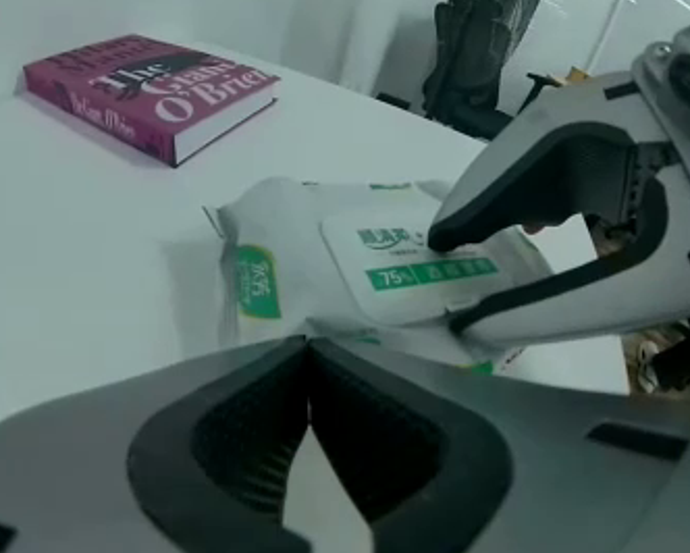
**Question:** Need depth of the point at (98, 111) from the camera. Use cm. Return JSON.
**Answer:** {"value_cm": 18.6}

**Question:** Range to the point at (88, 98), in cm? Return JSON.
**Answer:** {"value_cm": 18.2}

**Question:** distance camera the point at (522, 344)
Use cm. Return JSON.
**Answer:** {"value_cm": 11.8}

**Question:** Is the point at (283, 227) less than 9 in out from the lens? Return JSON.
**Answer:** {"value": true}

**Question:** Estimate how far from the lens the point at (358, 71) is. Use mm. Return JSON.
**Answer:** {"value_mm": 1394}

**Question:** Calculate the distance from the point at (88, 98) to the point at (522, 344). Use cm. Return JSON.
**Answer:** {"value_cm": 33.5}

